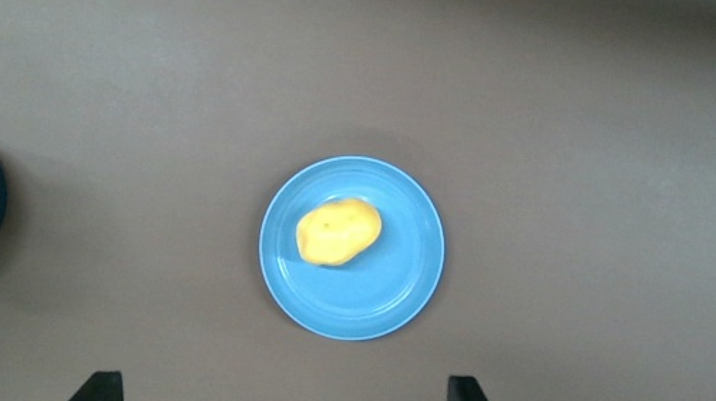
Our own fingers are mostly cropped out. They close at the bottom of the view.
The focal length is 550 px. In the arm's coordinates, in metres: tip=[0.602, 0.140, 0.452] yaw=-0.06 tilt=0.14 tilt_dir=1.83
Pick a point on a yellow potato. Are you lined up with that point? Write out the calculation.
Yellow potato: at (338, 231)
Spot straight below the gripper: (330, 253)
Error right in the picture ~ 0.008 m
Error up in the picture ~ 0.023 m
Picture right, in the arm's axes = (cos(yaw), sin(yaw)) = (cos(-0.06), sin(-0.06)) = (0.998, -0.060)
Picture up, in the arm's axes = (-sin(yaw), cos(yaw)) = (0.060, 0.998)
Move = error right * picture right + error up * picture up = 0.008 * (0.998, -0.060) + 0.023 * (0.060, 0.998) = (0.009, 0.022) m
New position = tip + move = (0.602, 0.140) + (0.009, 0.022) = (0.611, 0.162) m
Length of the move = sqrt(0.009**2 + 0.022**2) = 0.024 m
Lined up (within 0.02 m)? 0.024 >= 0.02, so no
